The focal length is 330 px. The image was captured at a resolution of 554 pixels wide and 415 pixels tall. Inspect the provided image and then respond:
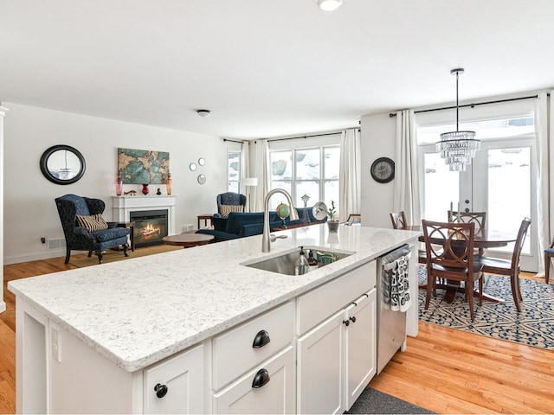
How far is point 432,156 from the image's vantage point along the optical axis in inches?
220

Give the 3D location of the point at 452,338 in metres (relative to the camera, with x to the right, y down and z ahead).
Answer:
(1.46, 1.09, 2.71)

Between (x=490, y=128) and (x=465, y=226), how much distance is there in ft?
9.61

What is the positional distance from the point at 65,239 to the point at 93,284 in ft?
17.1

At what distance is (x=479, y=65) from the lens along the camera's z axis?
353 centimetres

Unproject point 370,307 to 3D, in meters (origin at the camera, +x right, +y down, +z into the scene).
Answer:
(0.54, 0.57, 1.87)

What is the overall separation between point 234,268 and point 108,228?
4.90 metres

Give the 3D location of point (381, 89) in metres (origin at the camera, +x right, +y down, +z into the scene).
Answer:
(1.41, -1.60, 4.41)

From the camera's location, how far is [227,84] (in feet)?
13.7

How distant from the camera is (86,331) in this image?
2.80 feet

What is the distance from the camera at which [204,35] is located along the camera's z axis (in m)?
2.84

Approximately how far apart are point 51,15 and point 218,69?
1.58m

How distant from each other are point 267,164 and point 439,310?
20.1ft

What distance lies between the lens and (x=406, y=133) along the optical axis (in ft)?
18.1

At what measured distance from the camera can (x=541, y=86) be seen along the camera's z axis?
4.30 m

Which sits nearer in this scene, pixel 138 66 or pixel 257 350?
pixel 257 350

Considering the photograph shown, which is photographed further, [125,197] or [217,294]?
[125,197]

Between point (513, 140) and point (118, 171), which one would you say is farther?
point (118, 171)

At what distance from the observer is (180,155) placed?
7547 millimetres

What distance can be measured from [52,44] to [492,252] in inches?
244

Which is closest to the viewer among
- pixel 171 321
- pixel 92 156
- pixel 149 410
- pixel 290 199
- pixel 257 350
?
pixel 149 410

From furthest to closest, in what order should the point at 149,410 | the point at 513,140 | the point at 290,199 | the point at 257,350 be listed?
the point at 513,140 → the point at 290,199 → the point at 257,350 → the point at 149,410

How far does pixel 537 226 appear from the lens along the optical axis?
4547 mm
